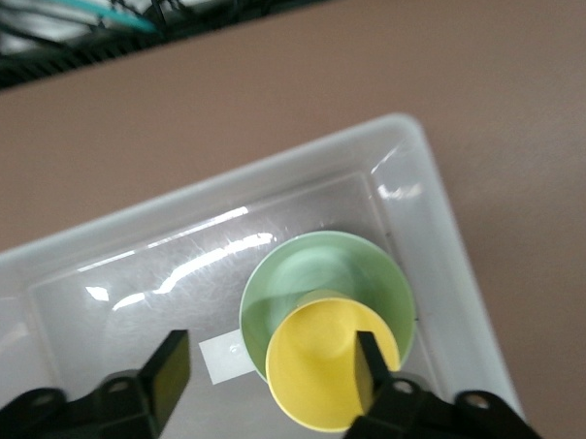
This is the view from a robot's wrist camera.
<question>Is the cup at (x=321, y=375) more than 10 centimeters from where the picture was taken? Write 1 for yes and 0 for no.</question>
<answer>1</answer>
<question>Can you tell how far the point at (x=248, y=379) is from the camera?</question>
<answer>29.9 centimeters</answer>
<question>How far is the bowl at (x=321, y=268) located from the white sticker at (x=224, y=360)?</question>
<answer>10.6 centimeters</answer>
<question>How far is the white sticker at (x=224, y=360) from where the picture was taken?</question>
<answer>29.9 centimeters</answer>
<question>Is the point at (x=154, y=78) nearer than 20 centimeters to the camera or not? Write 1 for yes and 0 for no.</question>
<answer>0</answer>
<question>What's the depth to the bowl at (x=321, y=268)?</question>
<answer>29.9 centimeters</answer>
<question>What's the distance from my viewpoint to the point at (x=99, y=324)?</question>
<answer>29.9 centimeters</answer>
